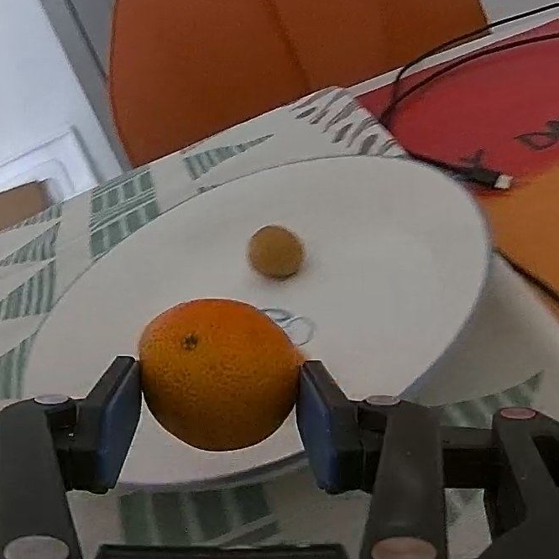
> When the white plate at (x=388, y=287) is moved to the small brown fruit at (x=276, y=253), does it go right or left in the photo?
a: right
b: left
b
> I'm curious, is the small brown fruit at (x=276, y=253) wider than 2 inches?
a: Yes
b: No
b
